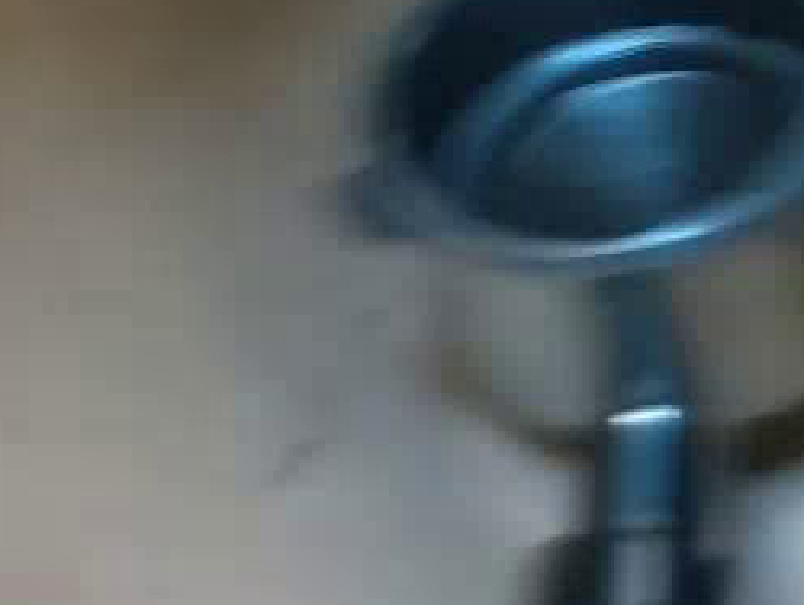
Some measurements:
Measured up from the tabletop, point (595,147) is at 1.9 centimetres.
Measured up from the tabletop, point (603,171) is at 1.9 centimetres.
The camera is 19.8 centimetres above the tabletop.
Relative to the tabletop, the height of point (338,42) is 0.0 centimetres.
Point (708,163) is 2.3 centimetres above the tabletop.
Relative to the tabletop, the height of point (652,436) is 2.3 centimetres.
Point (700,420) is 2.2 centimetres above the tabletop.
